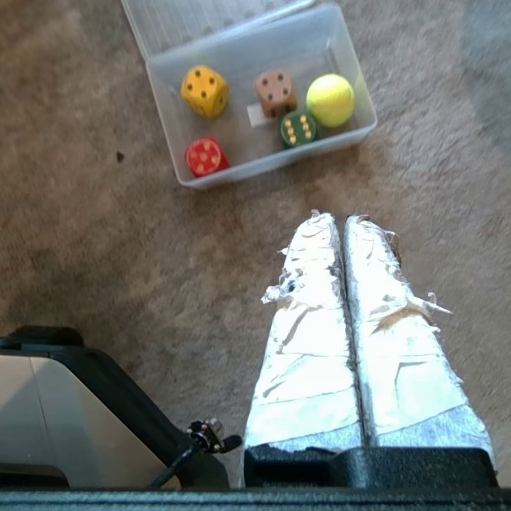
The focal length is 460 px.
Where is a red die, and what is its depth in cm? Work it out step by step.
Pixel: (205, 157)
Opposite edges: (199, 138), (211, 173)
Size in the image = √((211 − 199)² + (173 − 138)²) = 37 px
Real size ≈ 4.9 cm
Depth = focal length × real size ÷ size in the image = 460 × 4.9 ÷ 37 = 60.9 cm
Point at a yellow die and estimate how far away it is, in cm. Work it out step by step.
Pixel: (205, 89)
Opposite edges: (184, 77), (225, 105)
Size in the image = √((225 − 184)² + (105 − 77)²) = 50 px
Real size ≈ 6.5 cm
Depth = focal length × real size ÷ size in the image = 460 × 6.5 ÷ 50 = 59.8 cm
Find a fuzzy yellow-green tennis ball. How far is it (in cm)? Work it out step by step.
Pixel: (328, 101)
Opposite edges: (330, 74), (330, 127)
Size in the image = 127 − 74 = 53 px
Real size ≈ 7.0 cm
Depth = focal length × real size ÷ size in the image = 460 × 7.0 ÷ 53 = 60.8 cm
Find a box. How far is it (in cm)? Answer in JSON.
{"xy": [250, 36], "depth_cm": 62.8}
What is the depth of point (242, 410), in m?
0.630
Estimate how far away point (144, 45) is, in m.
0.676
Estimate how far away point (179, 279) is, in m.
0.649
